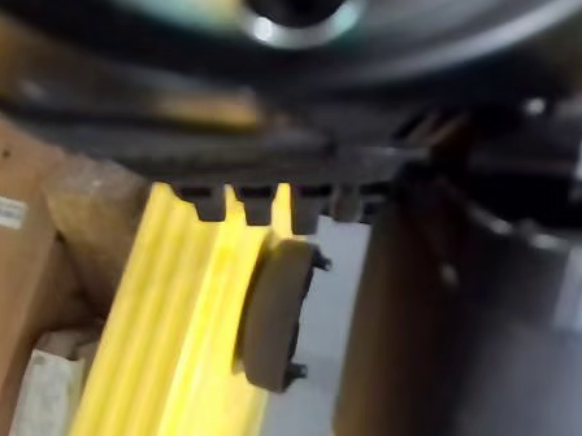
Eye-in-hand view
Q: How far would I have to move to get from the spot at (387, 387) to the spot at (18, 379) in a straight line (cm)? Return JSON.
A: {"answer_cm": 43.4}
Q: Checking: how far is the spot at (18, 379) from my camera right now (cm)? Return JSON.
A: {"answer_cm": 35.7}
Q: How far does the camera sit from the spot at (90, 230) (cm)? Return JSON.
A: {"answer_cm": 38.2}
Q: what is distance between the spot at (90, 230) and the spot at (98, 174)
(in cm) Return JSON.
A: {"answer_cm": 5.6}
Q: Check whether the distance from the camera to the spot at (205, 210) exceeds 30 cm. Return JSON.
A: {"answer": false}
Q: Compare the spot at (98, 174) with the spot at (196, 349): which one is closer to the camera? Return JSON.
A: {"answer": "spot at (196, 349)"}
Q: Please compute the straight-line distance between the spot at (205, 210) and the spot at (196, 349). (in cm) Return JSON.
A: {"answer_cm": 11.4}
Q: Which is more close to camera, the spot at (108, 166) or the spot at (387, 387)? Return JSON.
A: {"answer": "spot at (387, 387)"}
